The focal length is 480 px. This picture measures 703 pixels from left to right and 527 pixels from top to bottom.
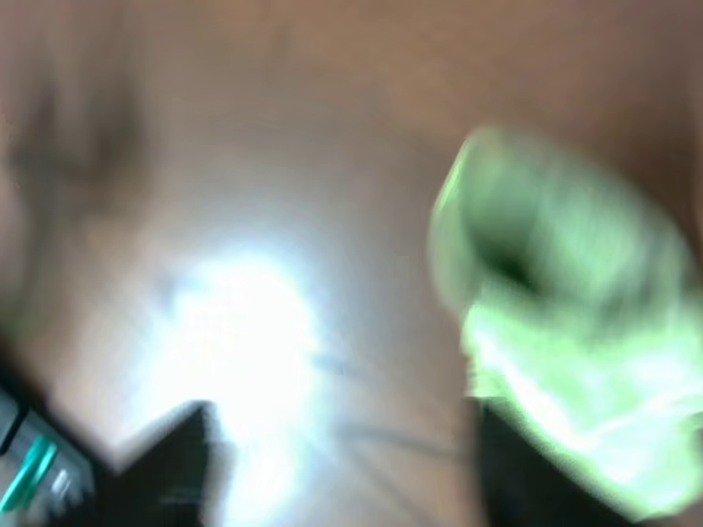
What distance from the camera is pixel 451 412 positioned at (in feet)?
1.150

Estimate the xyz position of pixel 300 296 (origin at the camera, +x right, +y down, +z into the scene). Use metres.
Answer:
(-0.040, 0.026, 0.373)

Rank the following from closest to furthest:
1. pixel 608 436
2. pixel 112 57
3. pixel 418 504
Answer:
1. pixel 608 436
2. pixel 418 504
3. pixel 112 57

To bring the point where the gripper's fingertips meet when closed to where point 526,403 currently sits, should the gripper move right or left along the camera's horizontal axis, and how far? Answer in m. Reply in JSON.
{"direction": "right", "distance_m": 0.121}

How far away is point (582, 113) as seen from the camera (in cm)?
32.7

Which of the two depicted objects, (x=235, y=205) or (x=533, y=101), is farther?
(x=235, y=205)

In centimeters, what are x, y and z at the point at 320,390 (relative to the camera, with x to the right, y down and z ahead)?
(-2.5, 9.9, 37.2)

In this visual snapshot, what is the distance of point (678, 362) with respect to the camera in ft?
1.022

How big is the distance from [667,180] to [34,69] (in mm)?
525

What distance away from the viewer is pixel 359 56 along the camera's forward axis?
1.174ft

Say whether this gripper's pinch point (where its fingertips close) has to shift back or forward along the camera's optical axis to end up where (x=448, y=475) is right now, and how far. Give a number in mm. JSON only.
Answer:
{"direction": "back", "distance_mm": 19}

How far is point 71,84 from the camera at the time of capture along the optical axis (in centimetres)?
41.4

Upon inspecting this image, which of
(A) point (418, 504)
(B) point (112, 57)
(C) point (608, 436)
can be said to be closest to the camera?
(C) point (608, 436)

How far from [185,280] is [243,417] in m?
0.124

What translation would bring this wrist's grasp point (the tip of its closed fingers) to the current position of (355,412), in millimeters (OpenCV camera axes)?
(6, 80, 272)

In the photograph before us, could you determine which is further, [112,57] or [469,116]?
[112,57]

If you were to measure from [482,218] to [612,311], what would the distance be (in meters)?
0.105

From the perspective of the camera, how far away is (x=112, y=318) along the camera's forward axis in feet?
1.353

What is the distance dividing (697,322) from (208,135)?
37.9cm

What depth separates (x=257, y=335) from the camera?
382 mm

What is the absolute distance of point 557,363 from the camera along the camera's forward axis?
12.59 inches

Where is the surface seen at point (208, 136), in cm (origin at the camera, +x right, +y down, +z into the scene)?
(-11.8, -10.4, 38.7)

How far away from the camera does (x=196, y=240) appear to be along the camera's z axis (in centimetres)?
39.2

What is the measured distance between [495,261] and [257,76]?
234 millimetres

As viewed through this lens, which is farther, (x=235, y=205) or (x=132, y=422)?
(x=132, y=422)

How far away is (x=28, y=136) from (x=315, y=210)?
0.940 ft

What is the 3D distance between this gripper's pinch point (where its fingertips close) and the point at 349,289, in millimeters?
270
